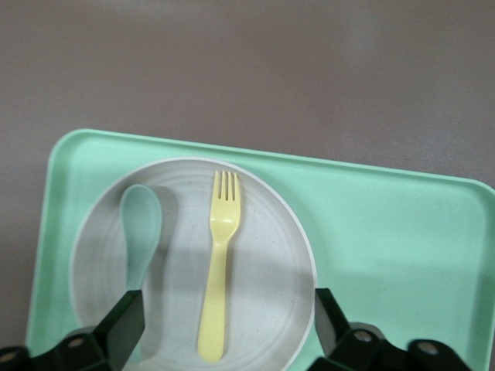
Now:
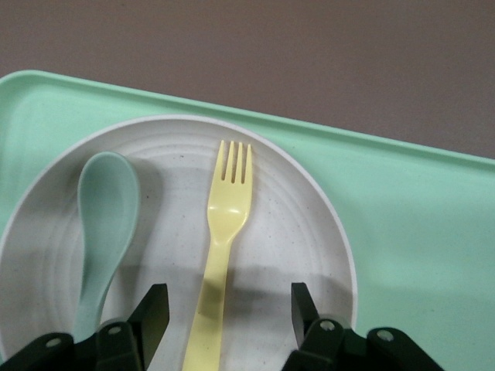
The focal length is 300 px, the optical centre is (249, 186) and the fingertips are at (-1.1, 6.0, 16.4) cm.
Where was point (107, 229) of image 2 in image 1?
[140, 237]
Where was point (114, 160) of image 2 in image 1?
[142, 190]
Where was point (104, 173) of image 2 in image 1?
[137, 199]
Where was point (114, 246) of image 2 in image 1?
[146, 249]
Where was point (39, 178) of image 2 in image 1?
[94, 204]
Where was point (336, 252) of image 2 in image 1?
[302, 247]
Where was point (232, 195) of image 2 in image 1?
[226, 209]
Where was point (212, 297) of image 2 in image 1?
[216, 284]
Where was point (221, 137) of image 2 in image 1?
[215, 169]
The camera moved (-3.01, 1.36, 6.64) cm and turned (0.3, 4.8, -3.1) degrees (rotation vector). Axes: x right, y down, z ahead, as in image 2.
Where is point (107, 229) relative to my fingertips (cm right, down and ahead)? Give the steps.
In image 1: (140, 237)
Lens distortion: small
Corrected for the turn = (140, 237) rotated by (-0.3, -4.8, 3.1) degrees = (108, 234)
Shift in y = 234 − 229 = 5 px, too small to triangulate
Depth ≈ 17.7 cm
Right of the camera = (x − centre x) × depth ÷ focal length = (107 − 249) × 17.7 ÷ 300 = -8.4 cm
Down from the camera = (y − centre y) × depth ÷ focal length = (229 − 186) × 17.7 ÷ 300 = 2.5 cm
Offset = (right, down, depth) − fingertips = (-8.4, 2.5, 17.7) − (-1.1, 6.0, 16.4) = (-7.3, -3.5, 1.3) cm
Between the fingers? no
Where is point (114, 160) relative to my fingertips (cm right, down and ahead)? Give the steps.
In image 1: (142, 190)
Lens distortion: small
Corrected for the turn = (142, 190) rotated by (-0.3, -4.8, 3.1) degrees = (113, 185)
Shift in y = 185 − 160 = 25 px
Pixels from centre = 185 − 186 = -1 px
Depth = (focal length × move down − pixels from centre × move ahead) ÷ shift = (300 × 1.36 − (-1) × 6.64) ÷ 25 = (408 − (-6.64)) ÷ 25 = 414.64 ÷ 25 = 16.6 cm
Right of the camera = (x − centre x) × depth ÷ focal length = (114 − 249) × 16.6 ÷ 300 = -7.5 cm
Down from the camera = (y − centre y) × depth ÷ focal length = (160 − 186) × 16.6 ÷ 300 = -1.4 cm
Offset = (right, down, depth) − fingertips = (-7.5, -1.4, 16.6) − (-1.1, 6.0, 16.4) = (-6.4, -7.4, 0.2) cm
Between the fingers? no
